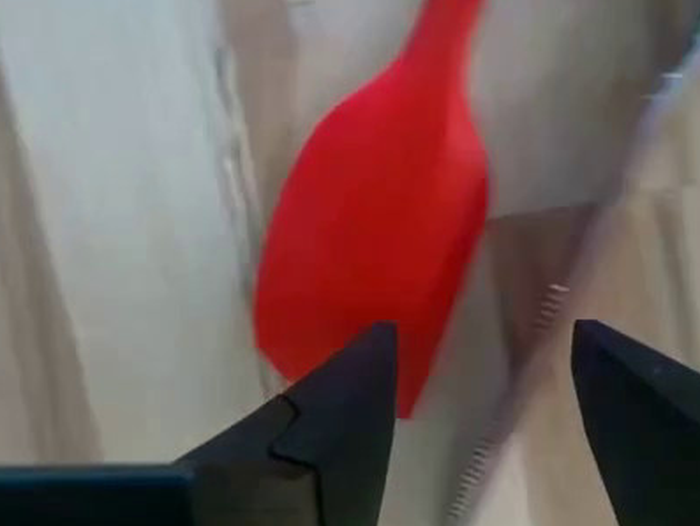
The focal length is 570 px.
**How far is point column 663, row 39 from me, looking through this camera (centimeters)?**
10.3

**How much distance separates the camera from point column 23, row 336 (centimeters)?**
12.8

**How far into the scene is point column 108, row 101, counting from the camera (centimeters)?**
11.9

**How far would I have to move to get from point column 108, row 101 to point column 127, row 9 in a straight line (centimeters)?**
1.8

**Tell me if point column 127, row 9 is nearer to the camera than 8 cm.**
No.

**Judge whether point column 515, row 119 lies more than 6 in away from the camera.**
No.

